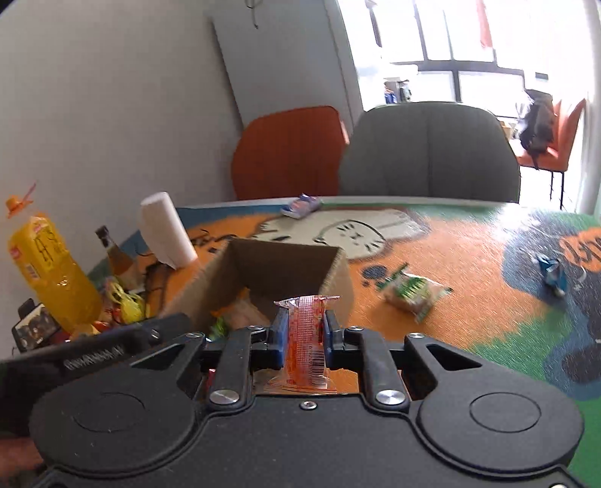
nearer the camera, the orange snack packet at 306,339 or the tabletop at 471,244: the orange snack packet
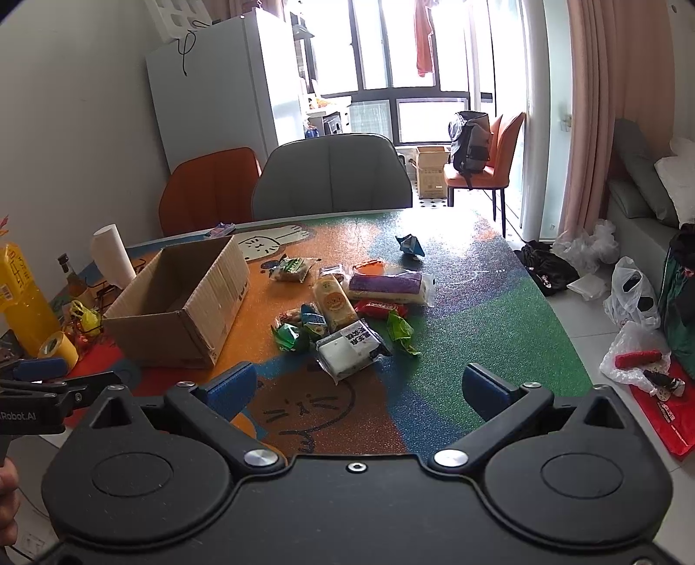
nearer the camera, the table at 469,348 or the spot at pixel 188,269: the table at 469,348
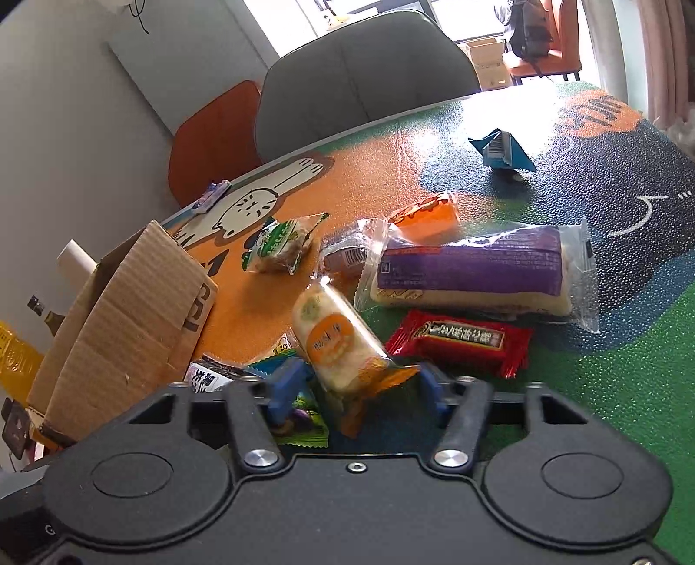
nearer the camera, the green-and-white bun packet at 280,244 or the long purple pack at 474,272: the long purple pack
